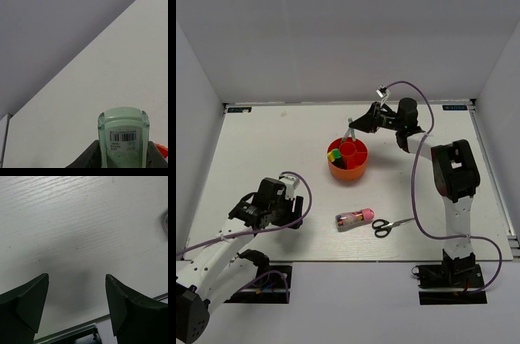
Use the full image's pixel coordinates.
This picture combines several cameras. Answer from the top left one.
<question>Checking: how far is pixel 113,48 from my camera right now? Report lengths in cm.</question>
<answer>61.0 cm</answer>
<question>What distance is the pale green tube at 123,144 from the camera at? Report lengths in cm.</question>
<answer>13.2 cm</answer>
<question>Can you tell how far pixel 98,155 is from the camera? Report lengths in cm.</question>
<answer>12.6 cm</answer>
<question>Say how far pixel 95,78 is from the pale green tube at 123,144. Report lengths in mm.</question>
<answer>459 mm</answer>
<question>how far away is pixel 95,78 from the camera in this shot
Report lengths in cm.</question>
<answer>58.8 cm</answer>
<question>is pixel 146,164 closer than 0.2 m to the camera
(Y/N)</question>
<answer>Y</answer>
